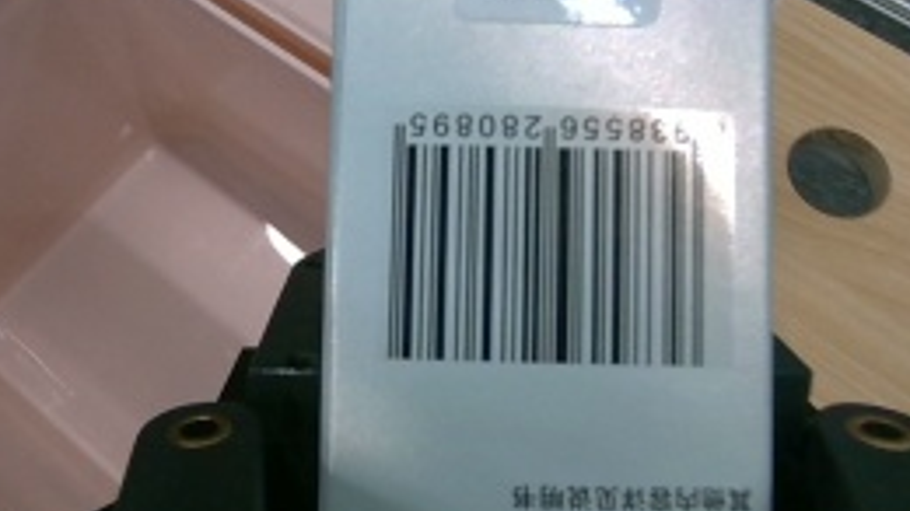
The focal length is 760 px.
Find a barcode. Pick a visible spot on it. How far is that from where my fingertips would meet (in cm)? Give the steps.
Where the fingertips would meet: pixel (486, 299), depth ≈ 11.2 cm
Barcode: pixel (547, 222), depth ≈ 6.9 cm
Ahead = object depth - fingertip depth = 6.9 - 11.2 = -4.3 cm
Right of the fingertips ≈ 0.2 cm
Down from the fingertips ≈ -0.9 cm
Total distance = √(ahead² + right² + down²) = √((-4.3)² + 0.2² + (-0.9)²) = 4.4 cm
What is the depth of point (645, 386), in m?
0.07
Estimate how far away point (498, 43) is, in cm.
7.0
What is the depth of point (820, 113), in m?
0.38
